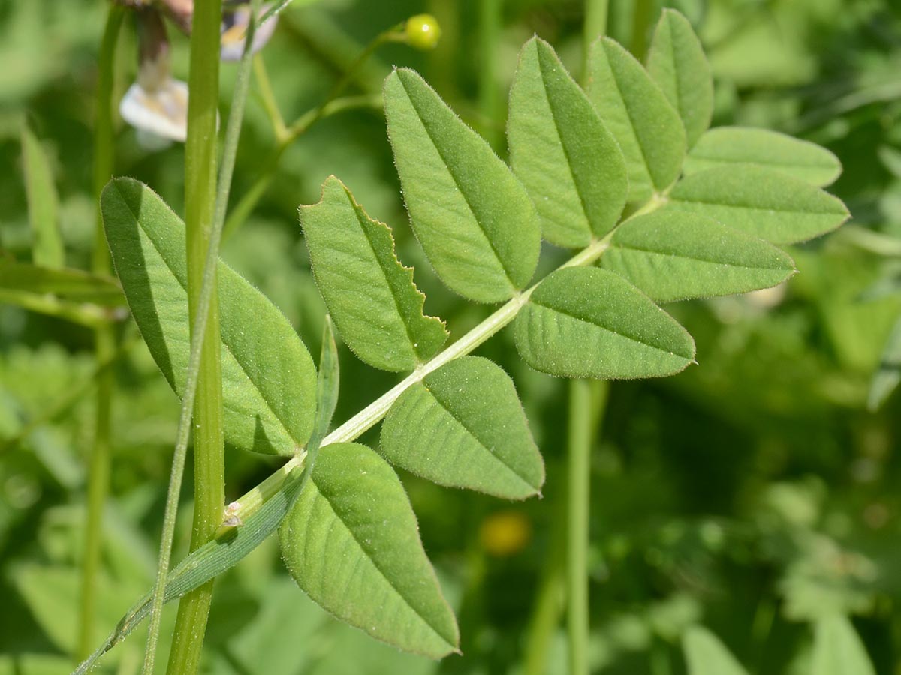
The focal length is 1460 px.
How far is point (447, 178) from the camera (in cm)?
10.8
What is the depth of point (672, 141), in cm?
12.2
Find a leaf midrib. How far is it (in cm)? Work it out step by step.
Location: (221, 337)
Opposite edges: (114, 183), (296, 444)
Size in the image = sqrt((296 - 114)^2 + (444 - 183)^2) = 318 px
Physical size ≈ 2.3 cm
Depth = focal length * physical size / size in the image = 1460 * 2.3 / 318 = 10.6 cm
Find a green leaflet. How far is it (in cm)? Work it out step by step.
Location: (244, 324)
Opposite edges: (103, 192), (306, 440)
Size in the image = sqrt((306 - 103)^2 + (440 - 192)^2) = 320 px
Physical size ≈ 2.3 cm
Depth = focal length * physical size / size in the image = 1460 * 2.3 / 320 = 10.5 cm
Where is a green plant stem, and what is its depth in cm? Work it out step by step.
Location: (442, 357)
Opposite edges: (240, 505), (662, 199)
Size in the image = sqrt((662 - 240)^2 + (505 - 199)^2) = 521 px
Physical size ≈ 3.9 cm
Depth = focal length * physical size / size in the image = 1460 * 3.9 / 521 = 10.9 cm
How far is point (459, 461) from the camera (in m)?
0.10
